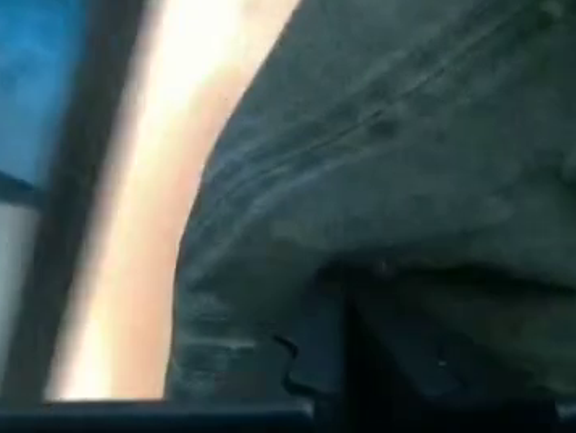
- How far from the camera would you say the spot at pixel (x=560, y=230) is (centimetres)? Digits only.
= 10.4
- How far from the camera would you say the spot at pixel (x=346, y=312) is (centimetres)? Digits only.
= 8.6
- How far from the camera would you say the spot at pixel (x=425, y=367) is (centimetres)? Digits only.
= 6.6
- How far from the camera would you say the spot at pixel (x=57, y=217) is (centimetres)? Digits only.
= 13.5
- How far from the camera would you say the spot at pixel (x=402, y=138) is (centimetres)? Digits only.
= 10.1
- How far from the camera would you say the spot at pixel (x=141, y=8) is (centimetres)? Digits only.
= 12.6
